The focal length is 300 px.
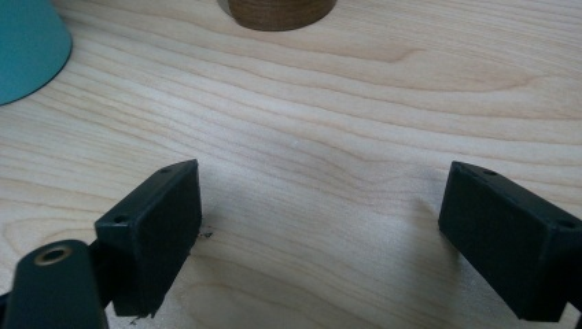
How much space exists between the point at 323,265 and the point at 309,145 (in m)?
0.044

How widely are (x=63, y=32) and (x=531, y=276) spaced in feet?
0.627

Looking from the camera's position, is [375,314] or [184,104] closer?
[375,314]

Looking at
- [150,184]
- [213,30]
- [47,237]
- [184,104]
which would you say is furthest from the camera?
[213,30]

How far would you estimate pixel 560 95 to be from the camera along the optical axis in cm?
12.5

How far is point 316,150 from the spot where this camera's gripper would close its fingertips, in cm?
1.2

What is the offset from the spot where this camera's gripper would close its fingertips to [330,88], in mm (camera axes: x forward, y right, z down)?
(16, 8, -39)

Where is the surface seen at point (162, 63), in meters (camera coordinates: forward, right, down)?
(0.136, -0.059, -0.046)

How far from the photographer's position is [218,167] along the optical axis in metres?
0.112

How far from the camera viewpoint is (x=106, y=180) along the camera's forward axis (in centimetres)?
11.0

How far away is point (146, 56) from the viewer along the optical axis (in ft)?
0.454

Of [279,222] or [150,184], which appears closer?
[150,184]

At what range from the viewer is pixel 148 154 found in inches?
4.51

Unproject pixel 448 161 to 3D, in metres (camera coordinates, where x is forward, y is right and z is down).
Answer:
(0.112, 0.059, -0.001)

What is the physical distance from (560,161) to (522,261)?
75 mm

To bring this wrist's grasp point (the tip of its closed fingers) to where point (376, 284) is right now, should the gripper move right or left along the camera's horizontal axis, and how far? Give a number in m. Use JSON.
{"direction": "right", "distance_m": 0.018}

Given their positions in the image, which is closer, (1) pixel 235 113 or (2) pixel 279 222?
(2) pixel 279 222

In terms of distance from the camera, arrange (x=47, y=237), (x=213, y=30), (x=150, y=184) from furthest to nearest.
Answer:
(x=213, y=30), (x=47, y=237), (x=150, y=184)

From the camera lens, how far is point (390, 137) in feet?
0.383

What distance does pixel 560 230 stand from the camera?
0.056 m

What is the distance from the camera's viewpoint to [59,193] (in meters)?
0.107

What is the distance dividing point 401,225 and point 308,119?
5.3cm

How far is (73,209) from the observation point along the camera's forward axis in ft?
0.342

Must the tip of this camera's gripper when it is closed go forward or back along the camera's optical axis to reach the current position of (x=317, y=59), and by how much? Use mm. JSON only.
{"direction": "forward", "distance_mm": 24}

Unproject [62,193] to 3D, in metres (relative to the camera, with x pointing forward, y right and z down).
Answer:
(0.107, -0.083, 0.011)

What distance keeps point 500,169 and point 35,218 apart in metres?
0.168
